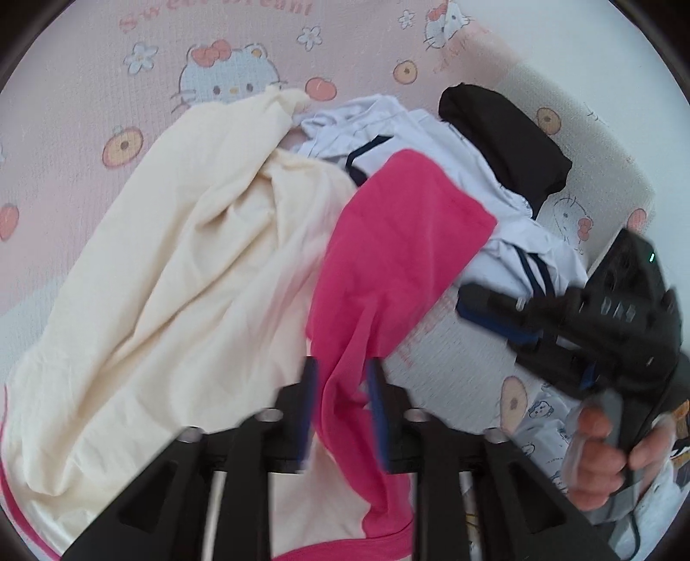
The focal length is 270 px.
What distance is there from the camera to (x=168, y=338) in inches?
6.36

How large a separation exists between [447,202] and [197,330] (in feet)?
0.758

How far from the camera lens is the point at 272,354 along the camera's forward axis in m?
0.177

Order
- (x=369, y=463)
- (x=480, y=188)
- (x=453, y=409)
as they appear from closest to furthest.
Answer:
(x=369, y=463), (x=453, y=409), (x=480, y=188)

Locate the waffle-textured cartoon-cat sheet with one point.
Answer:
(86, 86)

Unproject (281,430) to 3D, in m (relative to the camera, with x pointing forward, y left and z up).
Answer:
(0.074, 0.019, -0.043)

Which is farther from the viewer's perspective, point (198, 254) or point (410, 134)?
point (410, 134)

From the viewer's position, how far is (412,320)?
7.63 inches

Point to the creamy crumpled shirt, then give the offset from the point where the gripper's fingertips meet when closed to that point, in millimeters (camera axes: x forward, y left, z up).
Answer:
(185, 258), offset (38, 114, 59)

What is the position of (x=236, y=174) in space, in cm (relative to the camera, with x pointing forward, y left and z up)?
(21.4, 9.7, 10.9)

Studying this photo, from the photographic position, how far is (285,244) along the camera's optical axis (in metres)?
0.199

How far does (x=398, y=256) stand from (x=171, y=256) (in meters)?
0.175

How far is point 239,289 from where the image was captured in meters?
0.187

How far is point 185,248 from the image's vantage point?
0.172m

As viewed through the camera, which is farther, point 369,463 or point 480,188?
point 480,188

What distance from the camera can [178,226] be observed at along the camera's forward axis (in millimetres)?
179

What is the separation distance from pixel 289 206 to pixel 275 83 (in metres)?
0.288

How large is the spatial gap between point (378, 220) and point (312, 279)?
0.073 m

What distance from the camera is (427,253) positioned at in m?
0.205
